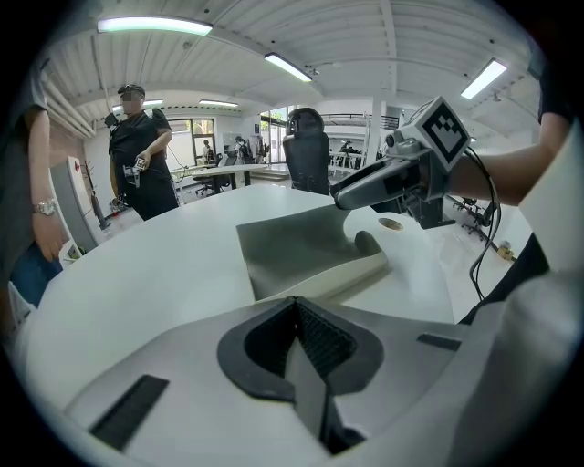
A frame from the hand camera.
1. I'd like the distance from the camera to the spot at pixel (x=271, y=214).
Approximately 299 mm.
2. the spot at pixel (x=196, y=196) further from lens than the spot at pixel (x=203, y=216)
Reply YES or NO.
YES.
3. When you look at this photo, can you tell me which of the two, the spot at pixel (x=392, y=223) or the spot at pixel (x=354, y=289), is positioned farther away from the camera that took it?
The spot at pixel (x=392, y=223).
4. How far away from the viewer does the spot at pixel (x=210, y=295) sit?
Approximately 126 mm.
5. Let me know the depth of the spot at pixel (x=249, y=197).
Approximately 405 mm.
